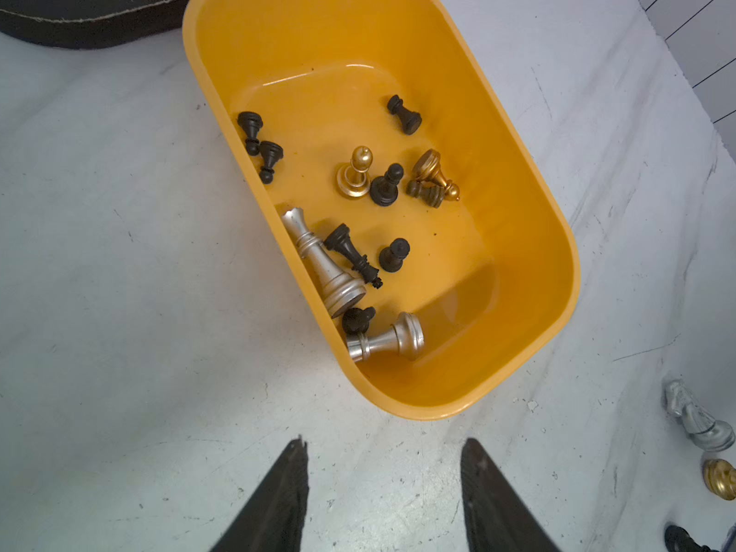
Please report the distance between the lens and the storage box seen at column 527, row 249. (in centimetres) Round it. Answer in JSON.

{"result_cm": 21}

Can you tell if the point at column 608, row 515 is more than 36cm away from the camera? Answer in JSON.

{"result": false}

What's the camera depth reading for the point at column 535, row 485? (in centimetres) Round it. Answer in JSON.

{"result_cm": 22}

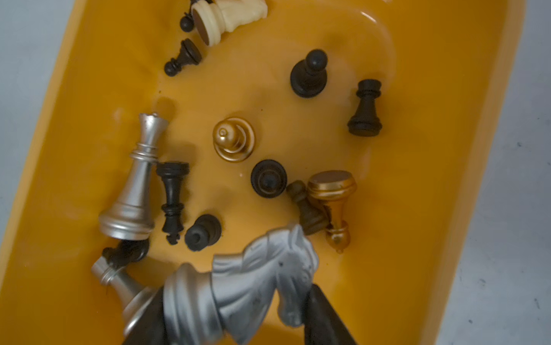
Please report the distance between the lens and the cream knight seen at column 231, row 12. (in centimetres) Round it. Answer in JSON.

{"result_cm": 14}

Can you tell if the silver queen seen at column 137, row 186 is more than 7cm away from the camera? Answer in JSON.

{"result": true}

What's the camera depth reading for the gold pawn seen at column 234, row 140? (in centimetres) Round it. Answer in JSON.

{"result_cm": 14}

